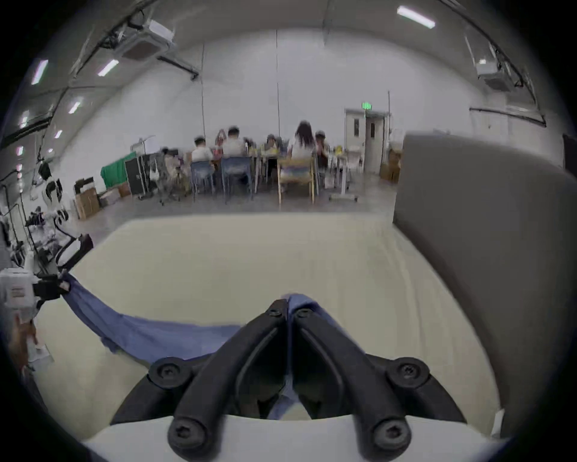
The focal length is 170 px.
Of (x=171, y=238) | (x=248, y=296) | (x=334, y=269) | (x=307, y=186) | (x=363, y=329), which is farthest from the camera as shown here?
(x=307, y=186)

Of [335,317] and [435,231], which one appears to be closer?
[335,317]

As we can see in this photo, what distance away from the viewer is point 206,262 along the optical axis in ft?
1.98

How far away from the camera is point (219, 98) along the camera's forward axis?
4241 mm

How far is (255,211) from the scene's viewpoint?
7.853 feet

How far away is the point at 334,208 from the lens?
2.41m

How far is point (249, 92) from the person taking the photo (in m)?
4.18

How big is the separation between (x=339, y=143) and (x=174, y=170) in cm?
477.7

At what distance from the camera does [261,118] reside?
4615mm

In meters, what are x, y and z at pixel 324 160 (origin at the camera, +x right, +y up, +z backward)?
(0.818, 1.620, -3.668)

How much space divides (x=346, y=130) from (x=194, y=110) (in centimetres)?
524.7

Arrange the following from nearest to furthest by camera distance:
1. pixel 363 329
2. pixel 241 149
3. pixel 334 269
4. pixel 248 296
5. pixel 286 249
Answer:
pixel 363 329 → pixel 248 296 → pixel 334 269 → pixel 286 249 → pixel 241 149

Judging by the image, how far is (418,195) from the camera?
2.003 ft

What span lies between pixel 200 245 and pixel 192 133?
20.254 ft

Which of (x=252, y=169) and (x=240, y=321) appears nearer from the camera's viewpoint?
(x=240, y=321)

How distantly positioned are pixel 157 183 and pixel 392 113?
710.1 centimetres

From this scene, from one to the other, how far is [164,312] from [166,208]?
3336 mm

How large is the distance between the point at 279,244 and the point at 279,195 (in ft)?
6.73

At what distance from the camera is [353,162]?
9.242 ft

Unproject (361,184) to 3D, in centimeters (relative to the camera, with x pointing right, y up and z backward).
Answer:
(184.5, 117.8, -398.7)

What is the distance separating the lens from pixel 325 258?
23.94 inches

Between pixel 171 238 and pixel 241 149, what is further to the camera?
pixel 241 149

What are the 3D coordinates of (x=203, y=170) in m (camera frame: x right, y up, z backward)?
(-1.595, 1.135, -2.828)
